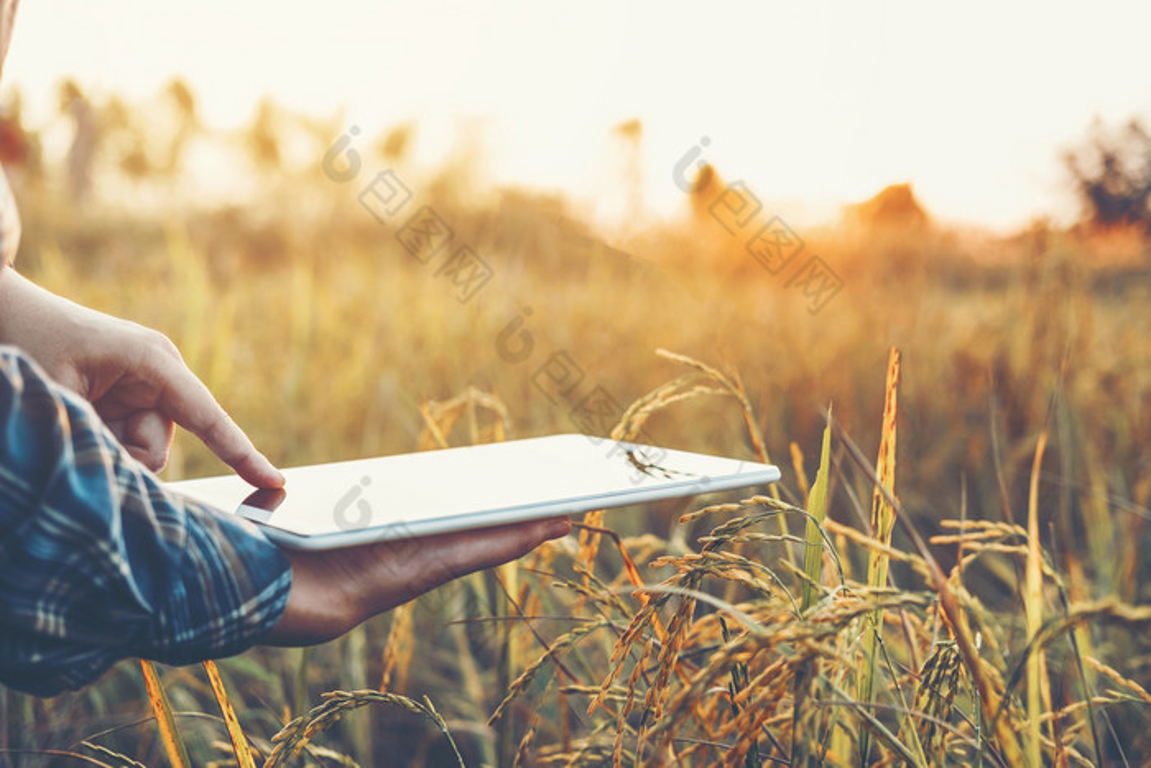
The grass blade near column 816, row 520 lies at a distance from the white tablet near column 471, row 489 of about 16.8 cm.
The camera sees the grass blade near column 816, row 520 at a depth of 55.1 cm.
In the real world, the longest dimension of the white tablet is about 28.7 cm.
